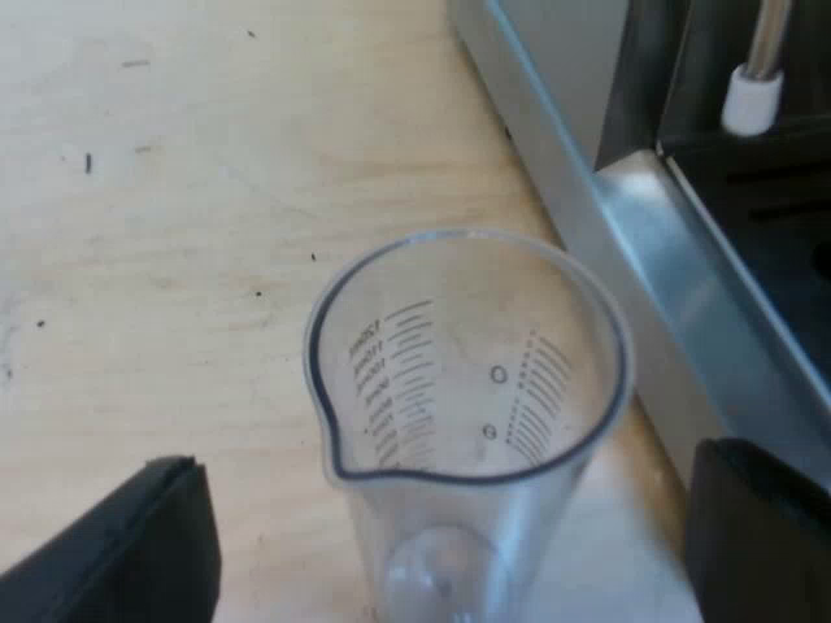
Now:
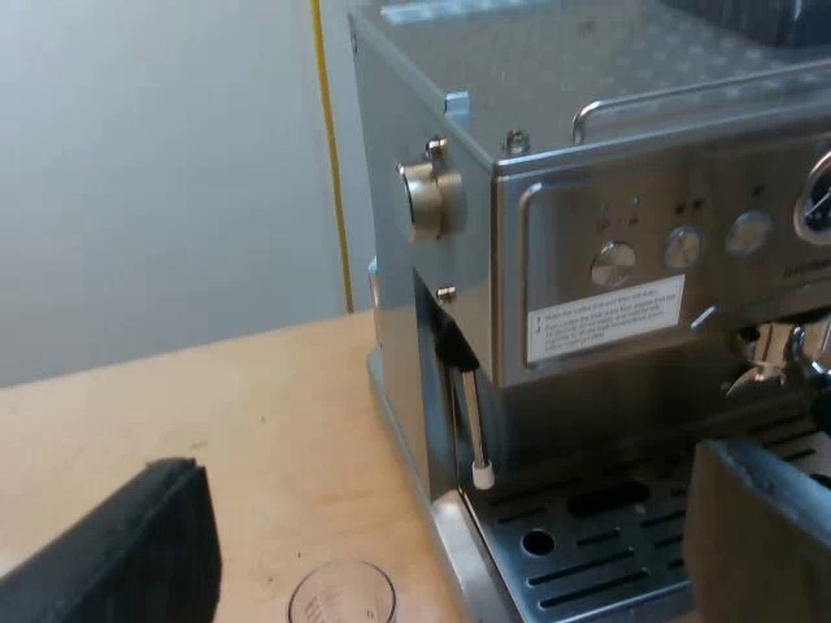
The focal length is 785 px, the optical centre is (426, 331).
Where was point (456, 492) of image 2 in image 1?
[651, 154]
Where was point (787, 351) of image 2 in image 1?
out of view
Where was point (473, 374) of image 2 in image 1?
out of view
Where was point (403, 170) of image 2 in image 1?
out of view
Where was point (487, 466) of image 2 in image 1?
[772, 82]
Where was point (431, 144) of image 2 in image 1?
out of view
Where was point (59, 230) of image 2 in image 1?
out of view
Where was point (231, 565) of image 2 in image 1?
[190, 262]
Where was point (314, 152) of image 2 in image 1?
out of view
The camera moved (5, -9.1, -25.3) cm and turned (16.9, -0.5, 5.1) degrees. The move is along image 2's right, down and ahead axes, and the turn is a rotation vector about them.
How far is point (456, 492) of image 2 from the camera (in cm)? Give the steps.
Same point in image 1: (651, 154)
Lens distortion: small
Without the rotation = (651, 154) rotated by (-16.9, 0.5, -5.1) degrees = (647, 369)
Shift in x = 647 - 456 = 191 px
Pixels from centre = 647 - 426 = 221 px
Depth = (focal length * move right - pixels from centre * move ahead) / shift = (785 * 5 - 221 * (-25.3)) / 191 = (3925 - (-5591.3)) / 191 = 9516.3 / 191 = 49.8 cm
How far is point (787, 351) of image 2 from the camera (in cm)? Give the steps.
Same point in image 1: out of view, so can't triangulate
Depth ≈ 43.0 cm
